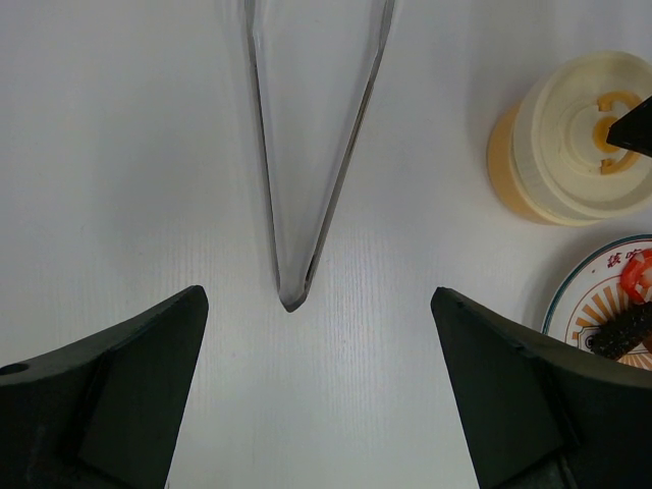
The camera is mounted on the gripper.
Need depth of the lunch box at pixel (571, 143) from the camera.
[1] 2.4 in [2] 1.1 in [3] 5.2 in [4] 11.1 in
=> 4
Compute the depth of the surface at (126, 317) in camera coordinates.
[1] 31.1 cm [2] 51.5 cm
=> 1
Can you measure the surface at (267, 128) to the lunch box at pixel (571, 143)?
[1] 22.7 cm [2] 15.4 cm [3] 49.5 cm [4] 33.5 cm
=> 1
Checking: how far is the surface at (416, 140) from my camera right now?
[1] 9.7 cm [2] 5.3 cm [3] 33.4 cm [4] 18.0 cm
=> 3
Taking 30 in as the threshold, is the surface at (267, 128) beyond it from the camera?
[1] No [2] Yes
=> 1
